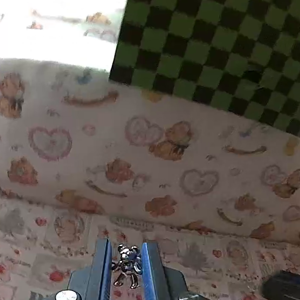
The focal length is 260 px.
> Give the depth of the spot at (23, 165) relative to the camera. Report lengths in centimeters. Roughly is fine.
21 centimeters
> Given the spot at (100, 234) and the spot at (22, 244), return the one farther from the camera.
The spot at (100, 234)
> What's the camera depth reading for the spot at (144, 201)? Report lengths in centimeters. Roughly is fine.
24 centimeters
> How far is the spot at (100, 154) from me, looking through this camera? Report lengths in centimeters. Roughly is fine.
21 centimeters
